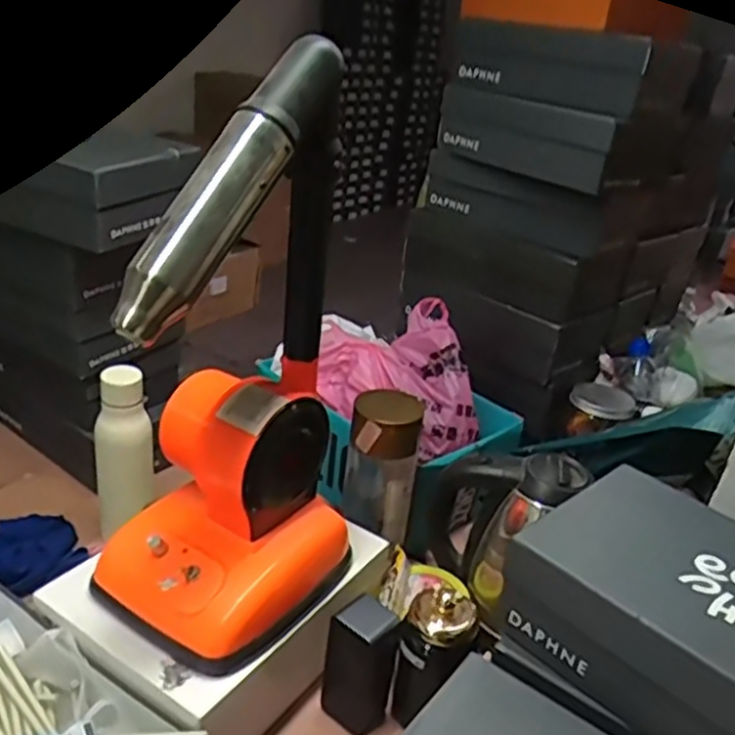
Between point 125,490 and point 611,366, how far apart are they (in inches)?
28.85

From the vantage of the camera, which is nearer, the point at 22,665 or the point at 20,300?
the point at 22,665

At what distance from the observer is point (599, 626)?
1.773ft

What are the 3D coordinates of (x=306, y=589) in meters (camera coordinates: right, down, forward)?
(-0.060, 0.218, 0.724)

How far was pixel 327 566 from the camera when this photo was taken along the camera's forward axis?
752 mm

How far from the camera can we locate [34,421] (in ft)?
3.58

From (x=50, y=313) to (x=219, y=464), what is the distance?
37.9 cm

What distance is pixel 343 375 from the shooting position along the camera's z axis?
1.04 metres

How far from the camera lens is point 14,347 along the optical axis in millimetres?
1020

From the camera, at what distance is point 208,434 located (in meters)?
0.68

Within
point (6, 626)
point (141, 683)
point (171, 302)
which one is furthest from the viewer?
point (6, 626)

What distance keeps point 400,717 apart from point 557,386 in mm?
532

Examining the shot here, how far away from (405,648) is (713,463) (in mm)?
523

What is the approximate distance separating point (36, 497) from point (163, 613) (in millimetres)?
438

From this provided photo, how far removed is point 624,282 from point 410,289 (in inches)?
12.90

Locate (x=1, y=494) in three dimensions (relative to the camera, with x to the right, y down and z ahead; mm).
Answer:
(-492, 170, 990)

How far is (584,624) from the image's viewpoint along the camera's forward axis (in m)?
0.55

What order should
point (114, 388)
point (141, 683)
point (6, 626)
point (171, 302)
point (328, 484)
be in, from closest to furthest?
point (171, 302) < point (141, 683) < point (6, 626) < point (114, 388) < point (328, 484)

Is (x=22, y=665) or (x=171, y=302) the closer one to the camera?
(x=171, y=302)

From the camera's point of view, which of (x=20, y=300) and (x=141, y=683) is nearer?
(x=141, y=683)

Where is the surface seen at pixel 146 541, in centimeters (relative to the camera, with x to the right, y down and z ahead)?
(-20.7, 16.3, 69.0)

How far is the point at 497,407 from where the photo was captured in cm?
105.2

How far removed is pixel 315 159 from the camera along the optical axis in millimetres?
615
